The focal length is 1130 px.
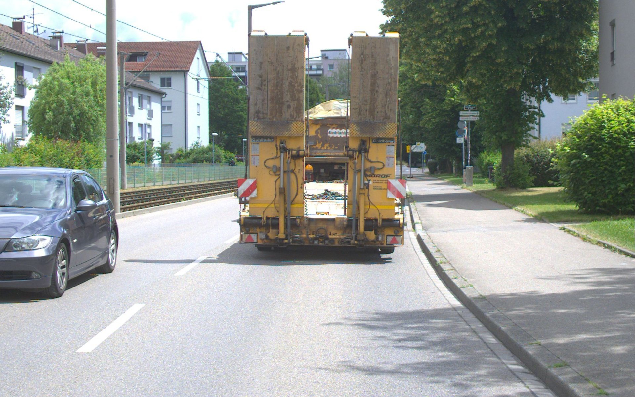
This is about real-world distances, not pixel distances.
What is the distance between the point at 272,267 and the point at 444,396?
8.97 metres

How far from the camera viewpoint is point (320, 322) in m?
10.7

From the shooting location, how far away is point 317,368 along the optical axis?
8375mm

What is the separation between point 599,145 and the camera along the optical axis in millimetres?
25367

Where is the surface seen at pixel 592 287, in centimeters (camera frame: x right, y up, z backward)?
(308, -103, -1262)

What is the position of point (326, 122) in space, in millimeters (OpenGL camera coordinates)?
(279, 1759, -27853)

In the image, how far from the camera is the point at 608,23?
47008 millimetres

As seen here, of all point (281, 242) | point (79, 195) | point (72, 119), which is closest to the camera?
point (79, 195)

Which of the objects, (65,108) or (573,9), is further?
(65,108)

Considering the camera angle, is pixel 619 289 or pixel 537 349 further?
pixel 619 289

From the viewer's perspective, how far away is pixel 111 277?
14.2 meters

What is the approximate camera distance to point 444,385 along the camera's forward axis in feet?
25.8

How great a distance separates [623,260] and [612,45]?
29.3 m

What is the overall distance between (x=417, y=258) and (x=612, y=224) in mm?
5366

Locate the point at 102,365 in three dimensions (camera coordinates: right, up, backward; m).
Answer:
(-1.57, -1.25, -8.34)

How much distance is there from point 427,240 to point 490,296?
9.55 meters

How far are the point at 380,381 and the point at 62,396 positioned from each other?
221 centimetres

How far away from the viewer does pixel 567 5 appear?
4291cm

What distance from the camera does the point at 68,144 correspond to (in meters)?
56.2

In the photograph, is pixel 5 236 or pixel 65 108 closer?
pixel 5 236

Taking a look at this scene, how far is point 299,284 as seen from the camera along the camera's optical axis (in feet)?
45.9

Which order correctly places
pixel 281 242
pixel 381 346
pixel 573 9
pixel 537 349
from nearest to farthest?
pixel 537 349 < pixel 381 346 < pixel 281 242 < pixel 573 9

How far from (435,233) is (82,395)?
15049 mm
